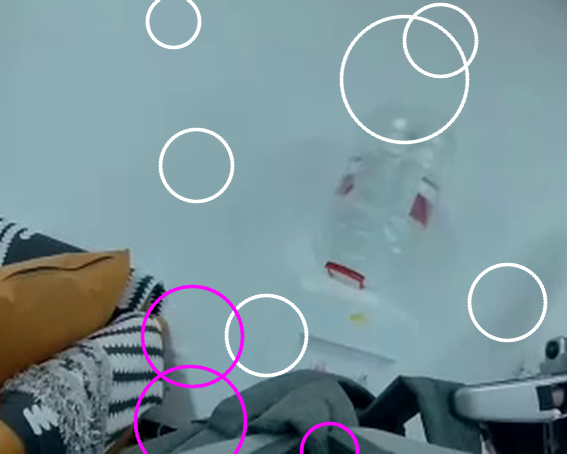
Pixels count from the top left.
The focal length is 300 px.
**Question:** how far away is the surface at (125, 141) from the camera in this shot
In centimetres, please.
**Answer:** 99.5

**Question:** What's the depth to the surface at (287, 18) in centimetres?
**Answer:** 99.4

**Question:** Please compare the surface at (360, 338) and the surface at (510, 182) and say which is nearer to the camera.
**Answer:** surface at (360, 338)

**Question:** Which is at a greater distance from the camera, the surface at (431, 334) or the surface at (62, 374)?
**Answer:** surface at (431, 334)

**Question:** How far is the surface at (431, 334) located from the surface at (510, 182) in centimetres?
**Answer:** 66.1

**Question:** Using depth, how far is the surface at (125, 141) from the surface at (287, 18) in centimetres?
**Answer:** 69.7

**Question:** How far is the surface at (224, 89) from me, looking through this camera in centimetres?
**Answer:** 99.1

